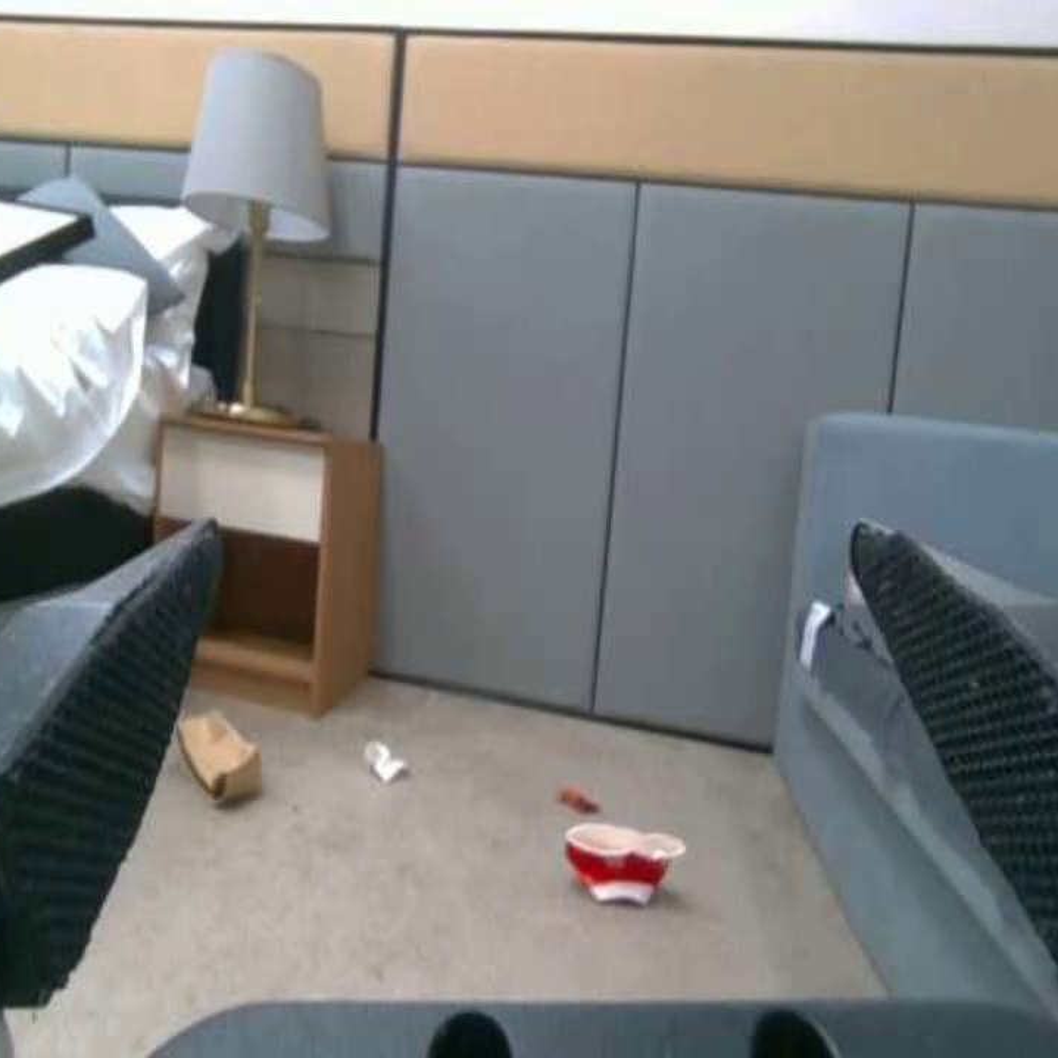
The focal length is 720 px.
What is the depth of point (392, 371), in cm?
171.7
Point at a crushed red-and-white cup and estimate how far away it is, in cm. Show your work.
Pixel: (618, 863)
Edges: (567, 856), (667, 874)
Apparent size = √((667 - 567)² + (874 - 856)²) = 102 px
Actual size ≈ 13.9 cm
Distance from the camera = focal length × actual size / apparent size = 720 × 13.9 / 102 = 98.1 cm
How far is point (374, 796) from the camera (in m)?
1.212
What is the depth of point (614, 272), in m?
1.592
